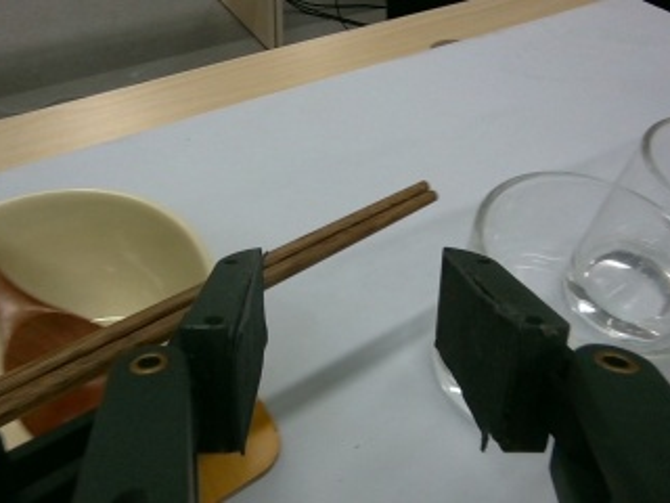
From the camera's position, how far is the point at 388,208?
0.166 metres

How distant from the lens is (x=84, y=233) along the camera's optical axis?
0.179m

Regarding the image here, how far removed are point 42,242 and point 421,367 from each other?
6.66 inches

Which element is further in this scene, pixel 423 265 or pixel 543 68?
pixel 543 68

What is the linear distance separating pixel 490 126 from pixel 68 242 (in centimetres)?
28.0

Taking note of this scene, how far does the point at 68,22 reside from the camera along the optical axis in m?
1.812

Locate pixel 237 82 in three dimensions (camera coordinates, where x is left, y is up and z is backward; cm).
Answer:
(8.3, 14.4, -38.3)

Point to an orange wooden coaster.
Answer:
[246, 462]

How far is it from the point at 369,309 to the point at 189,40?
1.851 m

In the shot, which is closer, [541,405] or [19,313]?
[541,405]

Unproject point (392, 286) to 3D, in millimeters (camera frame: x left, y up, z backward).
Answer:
(-29, -18, -236)

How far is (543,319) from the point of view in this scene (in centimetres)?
7.2

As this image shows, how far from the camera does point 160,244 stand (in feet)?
0.569

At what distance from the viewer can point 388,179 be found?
0.947 ft

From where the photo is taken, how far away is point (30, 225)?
0.170 m

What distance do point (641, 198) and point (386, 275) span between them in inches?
4.52

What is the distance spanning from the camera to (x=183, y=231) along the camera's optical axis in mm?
161

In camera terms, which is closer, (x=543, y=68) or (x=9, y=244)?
(x=9, y=244)
